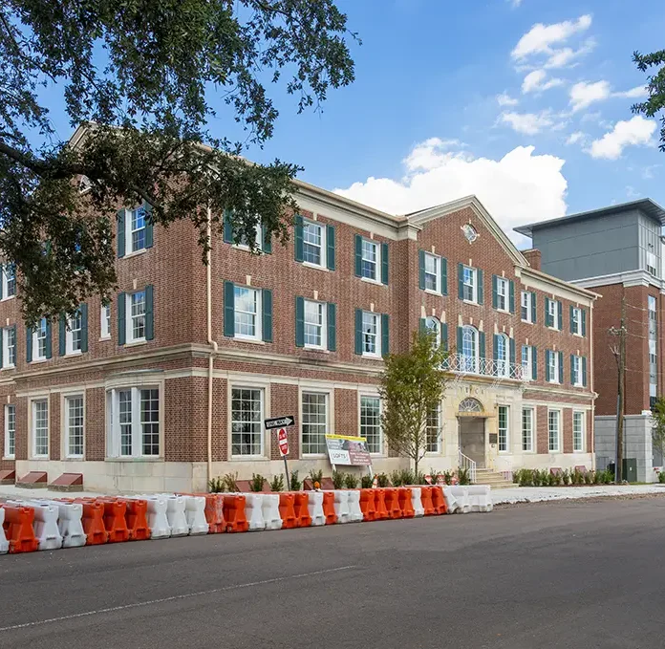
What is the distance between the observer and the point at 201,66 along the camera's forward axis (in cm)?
1292

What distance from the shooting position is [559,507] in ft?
82.8

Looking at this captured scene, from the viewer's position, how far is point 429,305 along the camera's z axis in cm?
3322

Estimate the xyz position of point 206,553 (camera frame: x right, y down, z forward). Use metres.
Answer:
(-1.91, 3.48, 12.88)

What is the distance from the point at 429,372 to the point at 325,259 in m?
5.67

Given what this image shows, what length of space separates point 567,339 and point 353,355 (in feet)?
63.1

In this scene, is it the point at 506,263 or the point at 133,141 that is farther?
the point at 506,263

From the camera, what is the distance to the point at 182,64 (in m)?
12.7

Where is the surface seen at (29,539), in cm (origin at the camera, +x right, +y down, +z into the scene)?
(-483, 342, 1352)

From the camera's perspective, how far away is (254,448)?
2639cm

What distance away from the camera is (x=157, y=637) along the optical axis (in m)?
7.33

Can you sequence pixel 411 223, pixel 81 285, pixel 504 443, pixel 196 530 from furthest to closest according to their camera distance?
pixel 504 443, pixel 411 223, pixel 81 285, pixel 196 530

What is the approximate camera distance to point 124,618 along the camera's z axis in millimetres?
8028

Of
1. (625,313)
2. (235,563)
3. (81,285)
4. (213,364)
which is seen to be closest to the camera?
(235,563)

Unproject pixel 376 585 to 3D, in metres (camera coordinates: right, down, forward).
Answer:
(0.52, 3.08, 10.01)

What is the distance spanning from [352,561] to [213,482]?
1284cm

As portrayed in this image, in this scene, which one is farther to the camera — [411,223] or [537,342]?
[537,342]

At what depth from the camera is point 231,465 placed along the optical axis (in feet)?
82.8

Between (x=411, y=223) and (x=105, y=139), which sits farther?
(x=411, y=223)

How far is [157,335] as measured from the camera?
26.0 metres

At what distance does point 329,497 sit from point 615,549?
259 inches

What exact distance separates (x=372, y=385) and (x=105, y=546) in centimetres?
1754

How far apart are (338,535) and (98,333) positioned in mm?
15638
